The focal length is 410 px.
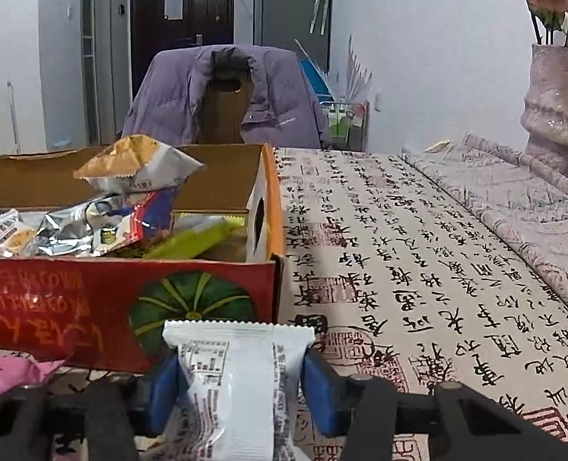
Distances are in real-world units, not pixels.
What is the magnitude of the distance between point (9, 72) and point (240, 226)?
2805mm

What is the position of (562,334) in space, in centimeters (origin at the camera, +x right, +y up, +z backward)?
(20.6, -7.0, -24.4)

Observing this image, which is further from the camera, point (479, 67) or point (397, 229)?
point (479, 67)

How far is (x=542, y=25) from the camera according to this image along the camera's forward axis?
0.488 metres

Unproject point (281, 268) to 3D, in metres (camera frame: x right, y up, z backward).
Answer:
(-0.001, -0.016, -0.177)

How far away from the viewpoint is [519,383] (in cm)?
20.1

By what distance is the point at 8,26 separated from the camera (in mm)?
2057

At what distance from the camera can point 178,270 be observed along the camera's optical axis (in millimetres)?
168

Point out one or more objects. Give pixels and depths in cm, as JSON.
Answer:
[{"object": "red box", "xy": [19, 305], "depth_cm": 17.2}, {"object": "gold bag", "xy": [141, 164], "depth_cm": 23.6}, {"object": "white snack packet", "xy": [235, 394], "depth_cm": 11.2}]

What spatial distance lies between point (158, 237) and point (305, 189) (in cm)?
28.2

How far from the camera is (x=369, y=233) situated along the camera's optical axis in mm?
380

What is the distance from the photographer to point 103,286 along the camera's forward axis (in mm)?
170

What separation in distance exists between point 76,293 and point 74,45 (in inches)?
134.12

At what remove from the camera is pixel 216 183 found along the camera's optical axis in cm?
38.4

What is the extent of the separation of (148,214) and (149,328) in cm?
6.8

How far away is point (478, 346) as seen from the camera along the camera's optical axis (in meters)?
0.234

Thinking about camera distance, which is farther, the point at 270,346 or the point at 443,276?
the point at 443,276

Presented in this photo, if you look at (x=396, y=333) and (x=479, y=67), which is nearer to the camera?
(x=396, y=333)
